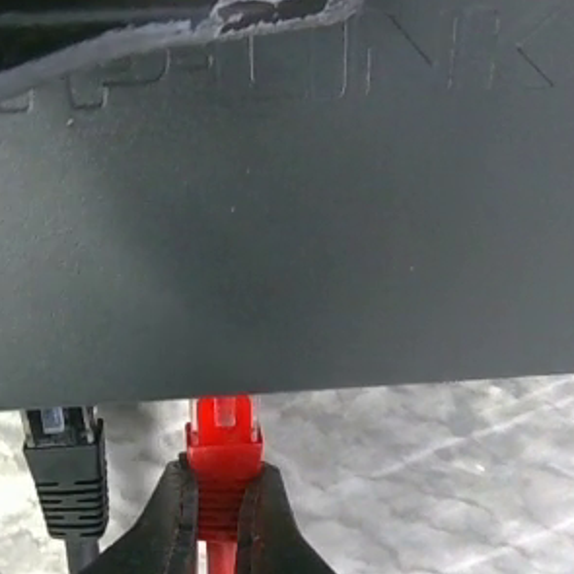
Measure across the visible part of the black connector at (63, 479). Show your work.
Actual size ≈ 1.3 cm
Opposite edges: (36, 482), (106, 475)
Apparent size = √((106 - 36)² + (482 - 475)²) = 70 px
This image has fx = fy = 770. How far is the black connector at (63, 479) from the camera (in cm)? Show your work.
Distance = focal length × actual size / apparent size = 770 × 1.3 / 70 = 14.3 cm
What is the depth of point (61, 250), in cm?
11.1
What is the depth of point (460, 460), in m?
0.166
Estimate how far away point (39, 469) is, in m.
0.144
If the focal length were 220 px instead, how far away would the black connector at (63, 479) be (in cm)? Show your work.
Distance = focal length × actual size / apparent size = 220 × 1.3 / 70 = 4.1 cm
